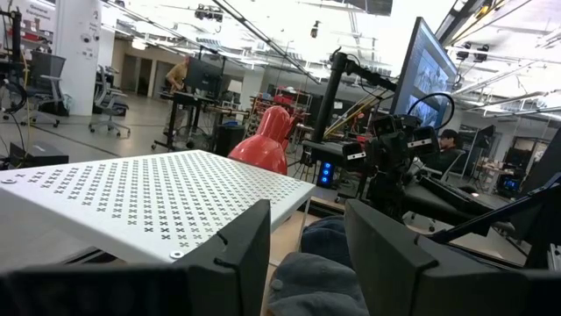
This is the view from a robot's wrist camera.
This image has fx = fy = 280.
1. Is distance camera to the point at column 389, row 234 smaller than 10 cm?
Yes
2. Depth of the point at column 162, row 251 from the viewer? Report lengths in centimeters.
Estimated at 18.9 cm.
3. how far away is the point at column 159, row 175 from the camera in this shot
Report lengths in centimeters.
Approximately 33.4 cm.
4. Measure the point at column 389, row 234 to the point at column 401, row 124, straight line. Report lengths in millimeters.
~581 mm
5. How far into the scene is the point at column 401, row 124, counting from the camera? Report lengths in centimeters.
That's 60.2 cm.
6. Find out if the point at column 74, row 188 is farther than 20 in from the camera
No
